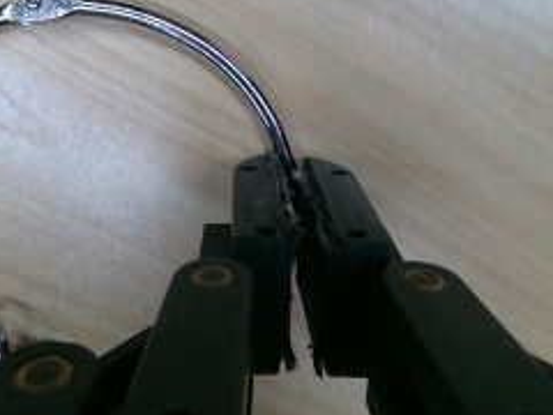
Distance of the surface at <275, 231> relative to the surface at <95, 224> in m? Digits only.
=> 0.051
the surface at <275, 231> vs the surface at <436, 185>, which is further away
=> surface at <436, 185>
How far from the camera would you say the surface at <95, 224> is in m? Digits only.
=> 0.109
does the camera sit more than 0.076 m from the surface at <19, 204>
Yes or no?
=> yes
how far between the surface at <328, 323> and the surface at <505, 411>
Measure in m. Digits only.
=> 0.033
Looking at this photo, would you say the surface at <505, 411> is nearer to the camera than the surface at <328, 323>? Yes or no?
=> yes
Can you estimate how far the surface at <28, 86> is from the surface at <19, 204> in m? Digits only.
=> 0.026
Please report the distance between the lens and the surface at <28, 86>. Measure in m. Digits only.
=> 0.098
